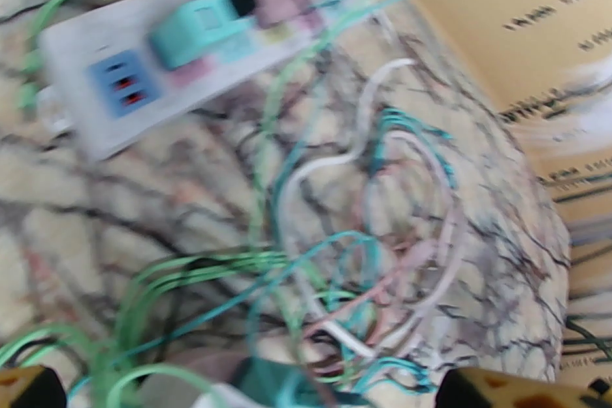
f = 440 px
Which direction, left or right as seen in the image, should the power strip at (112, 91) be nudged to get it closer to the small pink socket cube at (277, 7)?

right

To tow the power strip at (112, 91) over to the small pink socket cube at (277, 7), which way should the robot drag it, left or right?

right

